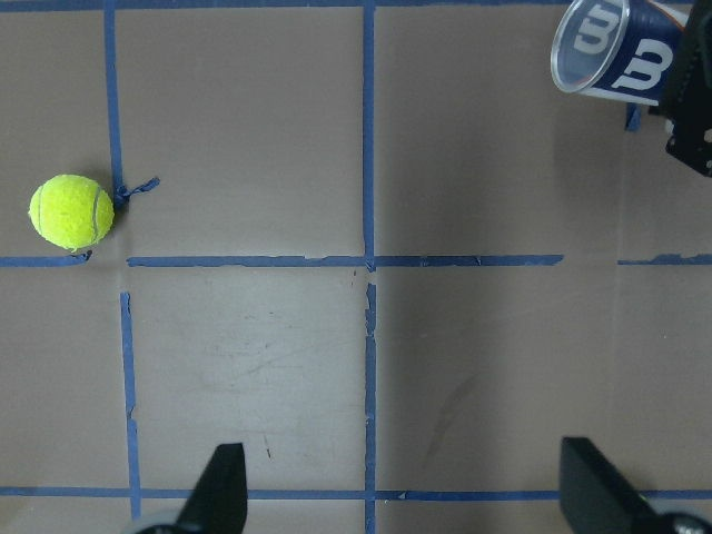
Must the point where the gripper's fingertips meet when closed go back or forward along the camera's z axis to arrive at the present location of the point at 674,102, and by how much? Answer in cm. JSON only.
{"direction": "forward", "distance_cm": 16.7}

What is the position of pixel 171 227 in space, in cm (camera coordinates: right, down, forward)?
(-18.1, -4.0, 49.9)

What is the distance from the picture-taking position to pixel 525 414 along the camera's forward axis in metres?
0.51

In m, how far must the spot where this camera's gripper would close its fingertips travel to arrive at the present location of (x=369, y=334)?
0.35

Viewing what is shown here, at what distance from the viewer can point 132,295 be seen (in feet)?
1.66

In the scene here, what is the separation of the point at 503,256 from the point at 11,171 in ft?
1.58

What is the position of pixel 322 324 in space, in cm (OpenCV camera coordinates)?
(-3.6, 5.4, 50.7)

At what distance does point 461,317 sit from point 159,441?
1.076 ft

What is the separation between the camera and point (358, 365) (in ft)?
1.68

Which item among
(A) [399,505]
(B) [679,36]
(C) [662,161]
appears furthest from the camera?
(A) [399,505]

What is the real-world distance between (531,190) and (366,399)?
0.848 ft

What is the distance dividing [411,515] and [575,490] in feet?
1.43

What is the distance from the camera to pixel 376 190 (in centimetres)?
49.2

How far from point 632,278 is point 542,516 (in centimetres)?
25.6

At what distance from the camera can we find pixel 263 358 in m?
0.51

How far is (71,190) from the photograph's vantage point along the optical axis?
1.464 ft

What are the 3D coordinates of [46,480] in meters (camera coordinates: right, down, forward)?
(-0.322, 0.218, 0.530)

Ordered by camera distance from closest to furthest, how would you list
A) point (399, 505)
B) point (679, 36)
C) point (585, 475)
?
point (585, 475), point (679, 36), point (399, 505)

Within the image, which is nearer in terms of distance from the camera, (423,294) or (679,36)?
(679,36)

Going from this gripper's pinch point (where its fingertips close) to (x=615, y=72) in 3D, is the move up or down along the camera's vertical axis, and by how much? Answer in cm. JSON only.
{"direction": "up", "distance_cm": 19.3}

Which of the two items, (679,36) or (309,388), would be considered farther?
(309,388)

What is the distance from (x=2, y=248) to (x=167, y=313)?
6.80 inches

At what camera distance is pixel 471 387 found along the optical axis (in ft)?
1.68

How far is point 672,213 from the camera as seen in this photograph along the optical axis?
1.606 ft

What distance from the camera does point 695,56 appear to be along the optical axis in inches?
10.29

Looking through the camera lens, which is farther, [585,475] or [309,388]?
[309,388]

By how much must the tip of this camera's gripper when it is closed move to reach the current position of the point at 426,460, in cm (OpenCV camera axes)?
(5.6, 13.5, 36.0)
